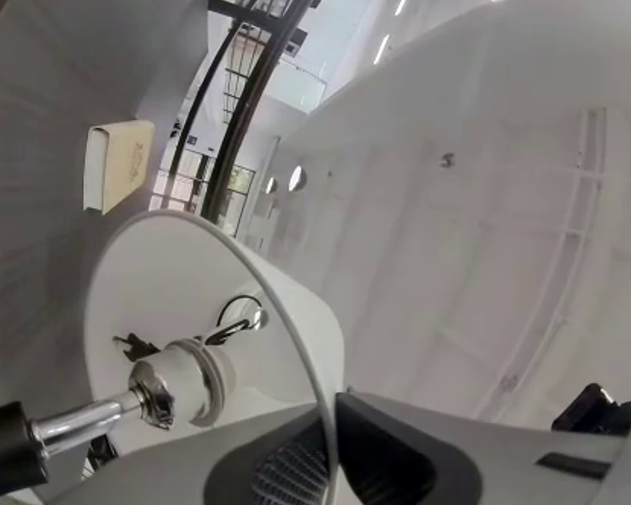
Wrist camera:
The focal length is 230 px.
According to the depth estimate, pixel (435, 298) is 2.6 meters from the camera.
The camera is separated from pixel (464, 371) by 2.0 meters.
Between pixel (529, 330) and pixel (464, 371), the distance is 0.8 meters.
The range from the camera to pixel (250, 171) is 6.8 meters.
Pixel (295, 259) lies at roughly 5.8 meters from the camera.
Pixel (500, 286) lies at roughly 1.9 meters from the camera.
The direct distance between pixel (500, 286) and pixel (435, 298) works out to 0.8 meters.
